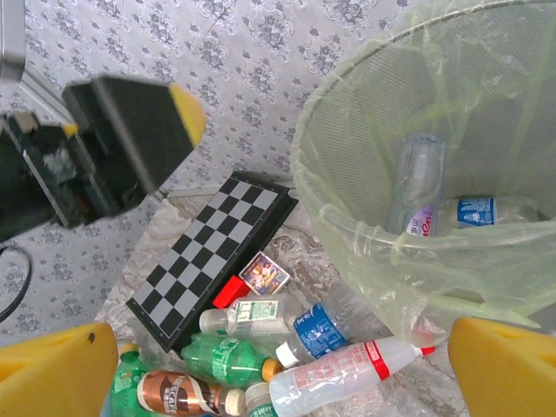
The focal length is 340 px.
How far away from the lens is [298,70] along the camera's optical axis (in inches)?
20.38

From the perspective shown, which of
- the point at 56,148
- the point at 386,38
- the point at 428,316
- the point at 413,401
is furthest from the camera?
the point at 413,401

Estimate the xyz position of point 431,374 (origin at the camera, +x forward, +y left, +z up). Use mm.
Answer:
(400, -181, -197)

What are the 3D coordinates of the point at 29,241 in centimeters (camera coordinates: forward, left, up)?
(70.3, 52.3, -6.9)

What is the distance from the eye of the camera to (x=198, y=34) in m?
0.516

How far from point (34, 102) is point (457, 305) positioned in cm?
85.5

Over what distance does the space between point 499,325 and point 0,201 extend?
0.689ft

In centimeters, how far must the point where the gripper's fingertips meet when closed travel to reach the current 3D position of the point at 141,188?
11.6

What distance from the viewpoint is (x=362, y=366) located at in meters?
0.396

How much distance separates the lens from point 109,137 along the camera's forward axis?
161 mm

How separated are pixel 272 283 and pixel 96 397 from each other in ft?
1.594

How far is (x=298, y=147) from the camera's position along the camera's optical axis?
305 millimetres

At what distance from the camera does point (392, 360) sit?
397mm

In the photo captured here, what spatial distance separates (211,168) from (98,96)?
65.7 centimetres

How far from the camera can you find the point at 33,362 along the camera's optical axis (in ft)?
0.225

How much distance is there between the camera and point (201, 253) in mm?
654

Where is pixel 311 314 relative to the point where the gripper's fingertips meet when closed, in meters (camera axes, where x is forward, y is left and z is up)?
(0.357, -0.042, -0.104)

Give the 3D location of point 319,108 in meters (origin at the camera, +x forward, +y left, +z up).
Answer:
(0.338, -0.040, 0.101)

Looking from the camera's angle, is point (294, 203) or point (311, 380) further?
point (294, 203)

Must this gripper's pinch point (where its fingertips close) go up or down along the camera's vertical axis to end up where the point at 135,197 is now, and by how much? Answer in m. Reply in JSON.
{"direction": "up", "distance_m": 0.041}

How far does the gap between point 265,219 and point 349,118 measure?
0.997ft

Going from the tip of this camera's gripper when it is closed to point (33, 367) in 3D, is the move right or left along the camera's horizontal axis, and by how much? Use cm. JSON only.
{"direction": "left", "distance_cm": 5.0}

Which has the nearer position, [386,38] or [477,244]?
[477,244]

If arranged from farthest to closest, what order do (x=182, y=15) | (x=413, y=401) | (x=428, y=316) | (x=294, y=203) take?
1. (x=294, y=203)
2. (x=182, y=15)
3. (x=413, y=401)
4. (x=428, y=316)

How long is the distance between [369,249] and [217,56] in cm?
45.1

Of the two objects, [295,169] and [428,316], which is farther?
[295,169]

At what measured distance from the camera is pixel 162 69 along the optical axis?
0.596m
